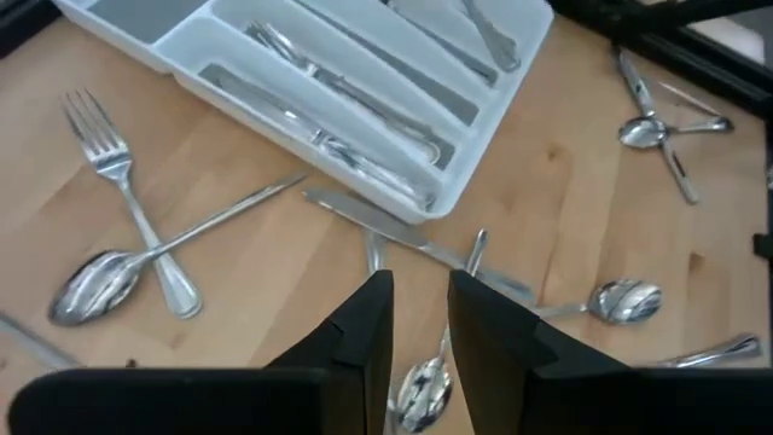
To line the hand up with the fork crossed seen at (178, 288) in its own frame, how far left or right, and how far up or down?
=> 16.1 cm left; 8.4 cm down.
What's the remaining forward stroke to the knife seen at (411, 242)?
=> Around 20.4 cm.
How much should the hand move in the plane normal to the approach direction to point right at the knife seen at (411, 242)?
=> 0.7 cm right; 7.2 cm down.
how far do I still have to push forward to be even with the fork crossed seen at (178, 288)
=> Around 14.7 cm.
